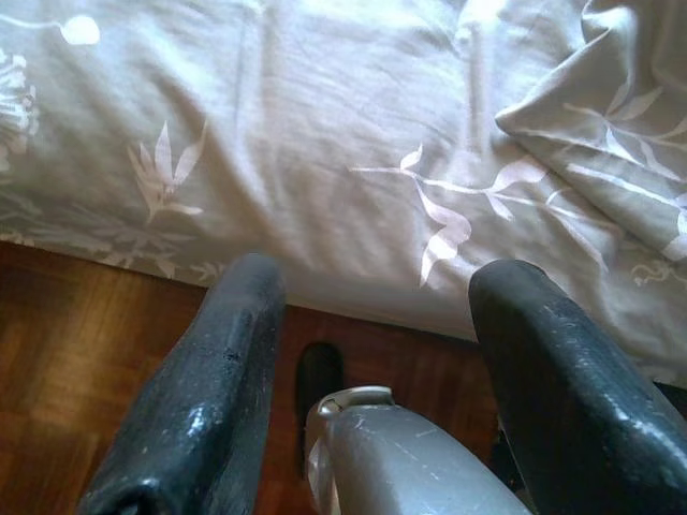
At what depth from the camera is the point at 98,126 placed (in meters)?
0.237

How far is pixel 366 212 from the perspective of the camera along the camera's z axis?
243 millimetres

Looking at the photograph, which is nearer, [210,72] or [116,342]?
[210,72]

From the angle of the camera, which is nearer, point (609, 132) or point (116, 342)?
point (609, 132)

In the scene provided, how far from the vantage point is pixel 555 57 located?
0.251 metres

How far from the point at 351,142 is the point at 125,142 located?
0.127 m

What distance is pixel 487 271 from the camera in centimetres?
10.0

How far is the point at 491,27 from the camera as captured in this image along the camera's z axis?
0.252m

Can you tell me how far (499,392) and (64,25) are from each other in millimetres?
288

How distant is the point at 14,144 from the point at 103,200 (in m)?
0.054

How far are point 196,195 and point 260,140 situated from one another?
4.8 centimetres

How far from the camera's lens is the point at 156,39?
23.9 cm

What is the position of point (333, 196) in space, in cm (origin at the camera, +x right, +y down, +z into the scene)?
(-0.8, -3.3, 24.1)

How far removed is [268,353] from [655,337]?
28.1 cm

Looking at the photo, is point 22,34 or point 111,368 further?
point 111,368

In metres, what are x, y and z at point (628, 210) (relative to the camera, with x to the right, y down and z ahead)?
(0.161, -0.025, 0.244)

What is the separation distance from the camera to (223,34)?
242mm

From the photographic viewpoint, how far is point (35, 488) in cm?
64.0

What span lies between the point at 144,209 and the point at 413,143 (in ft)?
0.526

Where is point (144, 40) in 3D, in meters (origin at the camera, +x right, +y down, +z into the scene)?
(-0.114, -0.121, 0.239)

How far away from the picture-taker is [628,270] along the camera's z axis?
251 millimetres
